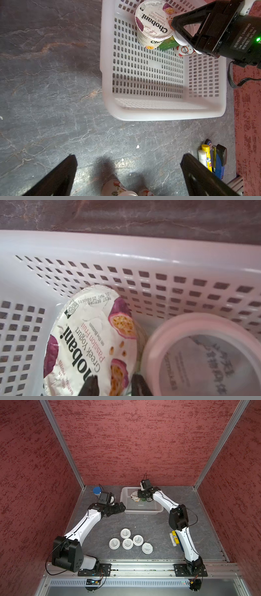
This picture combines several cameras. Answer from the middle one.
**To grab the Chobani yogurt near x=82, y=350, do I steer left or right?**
Left, that's it.

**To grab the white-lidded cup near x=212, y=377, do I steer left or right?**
Right, that's it.

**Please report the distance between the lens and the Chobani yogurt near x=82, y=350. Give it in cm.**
13.4 centimetres.

